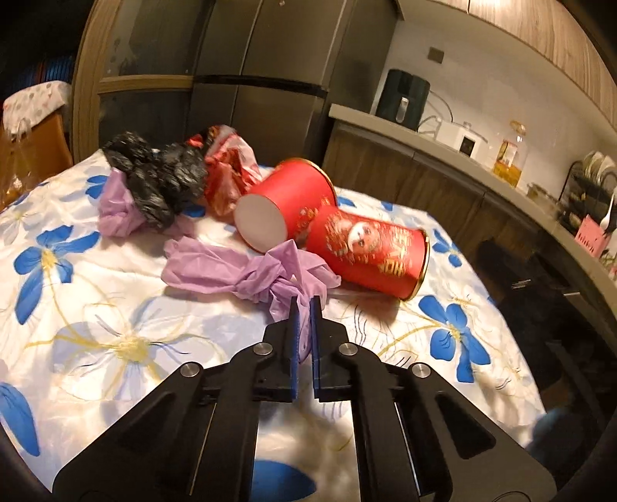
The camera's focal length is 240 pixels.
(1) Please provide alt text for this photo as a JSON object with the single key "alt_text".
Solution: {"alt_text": "A black two-jaw gripper in front of a table with a blue floral cloth, on which lie two red containers and crumpled purple, black and red bags, with a kitchen counter behind."}
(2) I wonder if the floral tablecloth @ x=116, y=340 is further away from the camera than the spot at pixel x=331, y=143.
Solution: no
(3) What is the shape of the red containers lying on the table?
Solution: Cylindrical.
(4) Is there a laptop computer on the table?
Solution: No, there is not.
